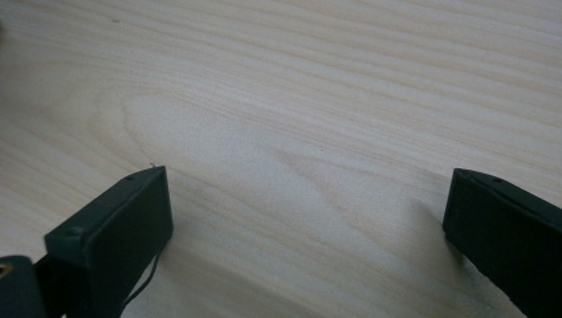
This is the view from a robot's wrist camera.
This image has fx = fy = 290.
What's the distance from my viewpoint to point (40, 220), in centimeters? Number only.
9.9
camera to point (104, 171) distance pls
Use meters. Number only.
0.108
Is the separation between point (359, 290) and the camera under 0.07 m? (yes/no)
no
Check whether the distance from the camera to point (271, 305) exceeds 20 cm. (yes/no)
no
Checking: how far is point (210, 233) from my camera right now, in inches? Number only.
3.8
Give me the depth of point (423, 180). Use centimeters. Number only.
10.5
